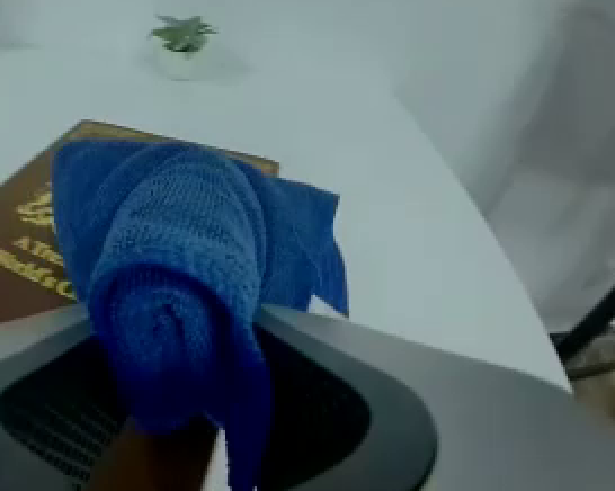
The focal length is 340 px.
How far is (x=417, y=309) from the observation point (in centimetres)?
24.2

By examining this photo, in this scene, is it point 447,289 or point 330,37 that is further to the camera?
point 330,37

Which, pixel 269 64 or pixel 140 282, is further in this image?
pixel 269 64

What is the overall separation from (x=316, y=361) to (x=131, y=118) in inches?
12.86

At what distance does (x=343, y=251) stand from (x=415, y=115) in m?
0.396

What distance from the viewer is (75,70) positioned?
342 millimetres

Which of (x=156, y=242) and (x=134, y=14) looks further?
(x=134, y=14)

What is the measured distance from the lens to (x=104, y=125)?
7.94 inches

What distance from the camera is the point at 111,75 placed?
355 mm

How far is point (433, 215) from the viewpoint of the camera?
0.318m

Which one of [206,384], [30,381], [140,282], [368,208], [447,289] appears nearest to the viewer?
[30,381]

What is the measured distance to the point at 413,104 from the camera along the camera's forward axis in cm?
54.1

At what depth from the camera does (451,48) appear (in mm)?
478

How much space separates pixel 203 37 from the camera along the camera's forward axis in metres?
0.352

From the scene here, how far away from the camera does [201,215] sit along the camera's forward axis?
9.1cm

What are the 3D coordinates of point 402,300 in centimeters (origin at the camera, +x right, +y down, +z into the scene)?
(6.3, 3.8, 24.4)

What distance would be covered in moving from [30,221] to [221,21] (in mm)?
417

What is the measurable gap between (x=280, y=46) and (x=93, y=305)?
0.481m

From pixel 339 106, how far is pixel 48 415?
0.438m

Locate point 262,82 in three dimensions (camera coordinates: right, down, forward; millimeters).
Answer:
(-53, -223, 432)

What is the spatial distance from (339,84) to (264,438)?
0.478 metres

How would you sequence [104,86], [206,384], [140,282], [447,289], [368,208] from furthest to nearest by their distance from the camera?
[104,86], [368,208], [447,289], [206,384], [140,282]

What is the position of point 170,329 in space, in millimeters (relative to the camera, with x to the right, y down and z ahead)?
(-34, 23, 85)
